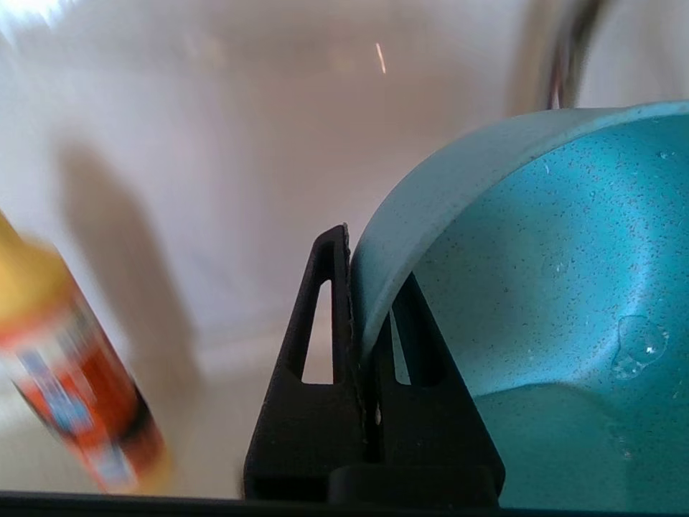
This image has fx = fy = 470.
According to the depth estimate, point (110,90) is 24.8 centimeters from the camera.
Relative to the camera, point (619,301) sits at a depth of 16.3 centimeters.
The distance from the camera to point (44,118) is 24.3 centimeters.
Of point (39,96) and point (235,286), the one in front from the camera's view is point (39,96).
